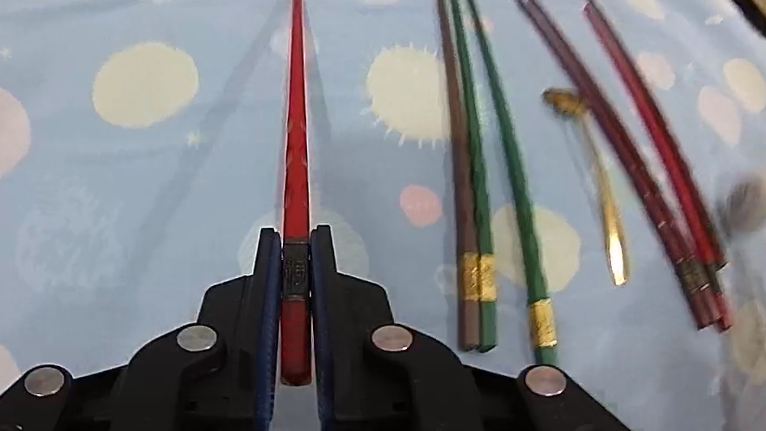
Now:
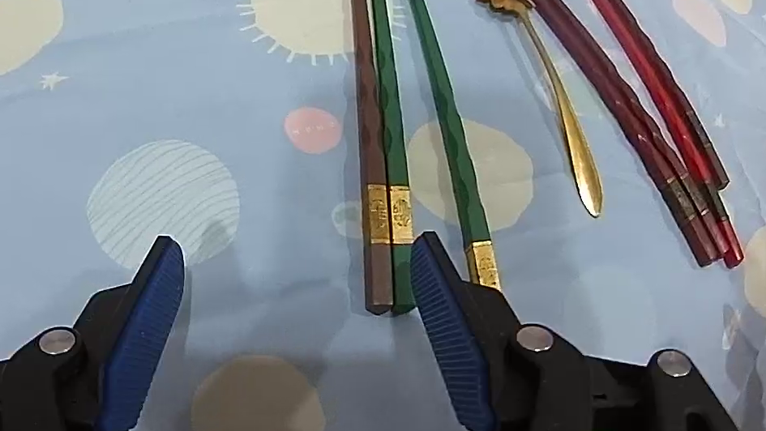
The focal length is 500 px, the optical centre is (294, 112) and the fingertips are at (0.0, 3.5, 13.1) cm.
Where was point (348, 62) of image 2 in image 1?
[446, 148]
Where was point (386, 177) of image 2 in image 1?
[477, 247]
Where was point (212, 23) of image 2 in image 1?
[336, 103]
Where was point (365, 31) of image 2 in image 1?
[460, 122]
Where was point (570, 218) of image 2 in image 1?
[604, 286]
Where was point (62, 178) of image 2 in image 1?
[213, 231]
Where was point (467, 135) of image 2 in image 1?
[534, 216]
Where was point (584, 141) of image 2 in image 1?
[619, 225]
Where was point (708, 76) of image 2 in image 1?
[722, 171]
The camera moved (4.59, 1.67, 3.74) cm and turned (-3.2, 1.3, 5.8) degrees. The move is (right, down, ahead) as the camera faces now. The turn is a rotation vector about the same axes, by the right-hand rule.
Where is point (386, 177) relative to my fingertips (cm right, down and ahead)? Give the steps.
Same point in image 1: (477, 247)
Lens distortion: too large to triangulate
Estimated depth ≈ 15.9 cm
Right of the camera = (x − centre x) × depth ÷ focal length = (386 − 294) × 15.9 ÷ 500 = 2.9 cm
Down from the camera = (y − centre y) × depth ÷ focal length = (177 − 112) × 15.9 ÷ 500 = 2.1 cm
Offset = (right, down, depth) − fingertips = (2.9, 2.1, 15.9) − (0.0, 3.5, 13.1) = (2.9, -1.4, 2.8) cm
Would closing now pinch that exact spot? no
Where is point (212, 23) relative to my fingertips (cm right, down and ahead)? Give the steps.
Same point in image 1: (336, 103)
Lens distortion: small
Without the rotation = (336, 103) rotated by (3.2, -1.3, -5.8) degrees = (322, 71)
Parallax in x = 322 − 212 = 110 px
Pixels from centre = 322 − 294 = 28 px
Depth = (focal length × move right − pixels from centre × move ahead) ÷ parallax = (500 × 4.59 − 28 × 3.74) ÷ 110 = (2295 − 104.72) ÷ 110 = 2190.28 ÷ 110 = 19.9 cm
Right of the camera = (x − centre x) × depth ÷ focal length = (212 − 294) × 19.9 ÷ 500 = -3.3 cm
Down from the camera = (y − centre y) × depth ÷ focal length = (23 − 112) × 19.9 ÷ 500 = -3.5 cm
Offset = (right, down, depth) − fingertips = (-3.3, -3.5, 19.9) − (0.0, 3.5, 13.1) = (-3.3, -7.0, 6.8) cm
Would closing now pinch that exact spot? no
